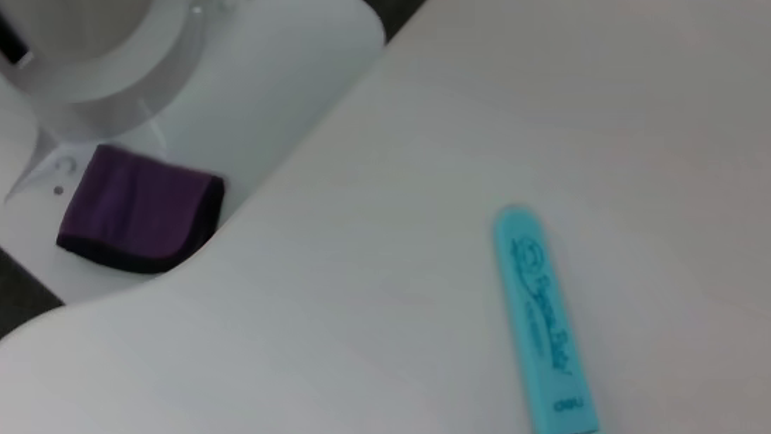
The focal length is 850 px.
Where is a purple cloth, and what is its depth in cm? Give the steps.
Position in the image: (141, 214)
Endpoints: (126, 269), (157, 161)
Apparent size = sqrt((157 - 126)**2 + (269 - 161)**2) = 112 px
Real size ~ 10.0 cm
Depth = focal length * real size / apparent size = 850 * 10.0 / 112 = 75.9 cm
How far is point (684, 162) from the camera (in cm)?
27.4
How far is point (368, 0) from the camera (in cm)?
112.7
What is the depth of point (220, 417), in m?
0.248
